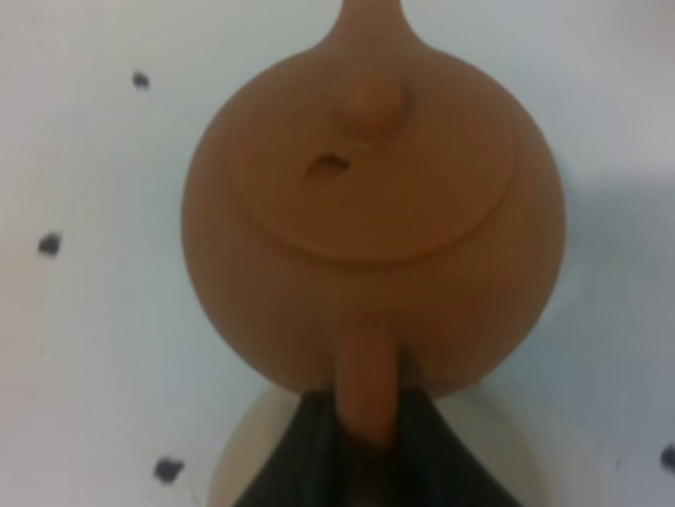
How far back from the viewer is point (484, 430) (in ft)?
0.704

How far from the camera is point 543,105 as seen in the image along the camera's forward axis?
0.264 metres

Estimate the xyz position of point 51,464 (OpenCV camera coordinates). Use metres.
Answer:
(-0.100, 0.073, 0.225)

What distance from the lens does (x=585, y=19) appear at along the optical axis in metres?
0.277

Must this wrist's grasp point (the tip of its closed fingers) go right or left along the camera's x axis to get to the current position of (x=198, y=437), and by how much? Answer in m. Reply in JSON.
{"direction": "left", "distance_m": 0.052}

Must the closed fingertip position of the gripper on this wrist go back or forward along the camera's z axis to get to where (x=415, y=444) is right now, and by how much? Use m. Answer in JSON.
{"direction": "back", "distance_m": 0.026}

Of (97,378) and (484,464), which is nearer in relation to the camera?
(484,464)

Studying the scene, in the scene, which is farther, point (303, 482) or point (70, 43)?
point (70, 43)

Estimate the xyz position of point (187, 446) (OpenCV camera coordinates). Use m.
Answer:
(-0.053, 0.066, 0.224)

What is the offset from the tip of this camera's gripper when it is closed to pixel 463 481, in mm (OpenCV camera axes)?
(14, 0, -36)

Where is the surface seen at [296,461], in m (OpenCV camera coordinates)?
(-0.006, 0.029, 0.090)

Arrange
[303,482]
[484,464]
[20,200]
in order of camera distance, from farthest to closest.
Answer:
1. [20,200]
2. [484,464]
3. [303,482]

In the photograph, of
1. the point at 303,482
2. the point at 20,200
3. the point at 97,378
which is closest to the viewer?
the point at 303,482

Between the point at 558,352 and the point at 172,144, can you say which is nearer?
the point at 558,352

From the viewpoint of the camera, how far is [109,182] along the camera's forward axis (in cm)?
26.3

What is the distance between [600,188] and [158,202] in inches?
6.80

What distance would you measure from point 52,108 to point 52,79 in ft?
0.048

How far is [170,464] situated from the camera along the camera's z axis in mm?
222

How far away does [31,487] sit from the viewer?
0.223 m

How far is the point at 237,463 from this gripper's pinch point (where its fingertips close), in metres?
0.115

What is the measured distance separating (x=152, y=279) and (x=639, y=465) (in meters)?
0.183

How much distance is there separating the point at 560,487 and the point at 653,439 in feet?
0.116

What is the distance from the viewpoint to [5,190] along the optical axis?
0.869ft

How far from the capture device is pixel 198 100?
27.3 cm

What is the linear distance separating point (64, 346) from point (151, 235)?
0.170ft

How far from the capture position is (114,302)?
0.801 ft

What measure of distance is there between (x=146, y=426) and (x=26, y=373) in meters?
0.050
